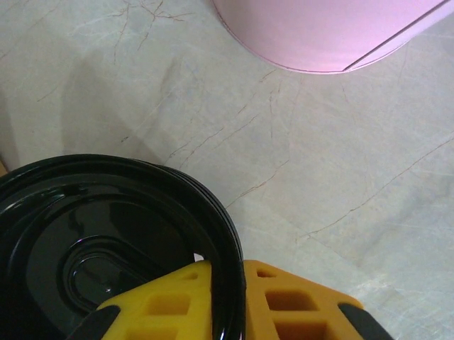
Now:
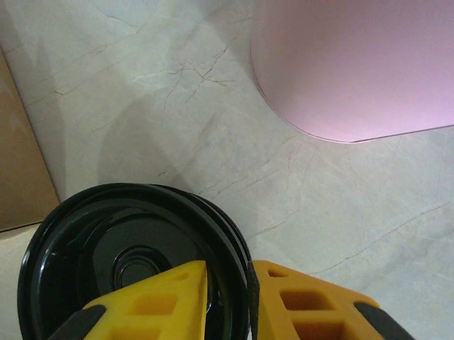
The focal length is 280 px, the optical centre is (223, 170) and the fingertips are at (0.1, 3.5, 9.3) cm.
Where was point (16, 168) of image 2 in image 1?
out of view
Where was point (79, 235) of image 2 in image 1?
[15, 225]
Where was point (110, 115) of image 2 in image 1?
[54, 78]
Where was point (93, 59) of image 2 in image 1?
[22, 11]
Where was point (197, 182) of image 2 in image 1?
[166, 143]
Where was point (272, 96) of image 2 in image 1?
[235, 26]
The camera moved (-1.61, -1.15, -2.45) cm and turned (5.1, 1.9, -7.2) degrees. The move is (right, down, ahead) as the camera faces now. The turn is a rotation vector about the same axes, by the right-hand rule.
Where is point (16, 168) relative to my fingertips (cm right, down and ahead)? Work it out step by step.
Same point in image 1: out of view, so can't triangulate
Estimated depth ≈ 14.0 cm
Right of the camera ≈ -10.5 cm
Down from the camera ≈ -0.1 cm
From the fingertips = (right, down, depth) - fingertips = (-10.5, -0.1, 14.0) - (0.1, 3.5, 9.3) = (-10.6, -3.6, 4.7) cm
Between the fingers? no
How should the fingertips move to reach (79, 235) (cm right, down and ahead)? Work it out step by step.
Same point in image 1: (15, 225)
Lens distortion: small
With the camera's turn undone = (15, 225) rotated by (-5.1, -1.9, 7.2) degrees = (-11, 225)
Parallax in x = -11 - 79 = -90 px
Pixels from centre = -11 - 223 = -234 px
Depth = (focal length × move right - pixels from centre × move ahead) / parallax = (280 × (-1.61) - (-234) × (-2.45)) / (-90) = (-450.8 - 573.3) / (-90) = -1024.1 / (-90) = 11.4 cm
Right of the camera = (x - centre x) × depth / focal length = (79 - 223) × 11.4 / 280 = -5.9 cm
Down from the camera = (y - centre y) × depth / focal length = (235 - 170) × 11.4 / 280 = 2.6 cm
From the fingertips = (right, down, depth) - fingertips = (-5.9, 2.6, 11.4) - (0.1, 3.5, 9.3) = (-6.0, -0.9, 2.1) cm
Between the fingers? no
